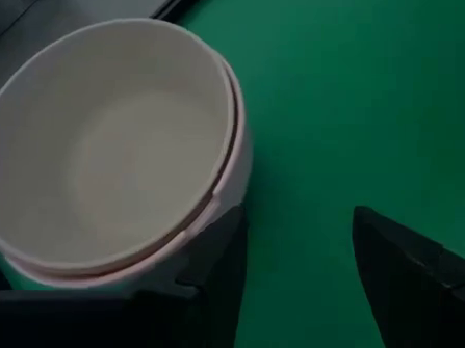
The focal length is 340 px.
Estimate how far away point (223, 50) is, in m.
0.37
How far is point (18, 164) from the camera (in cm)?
22.9
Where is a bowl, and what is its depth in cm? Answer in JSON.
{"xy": [103, 138], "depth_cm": 26.3}
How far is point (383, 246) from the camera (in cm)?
8.0
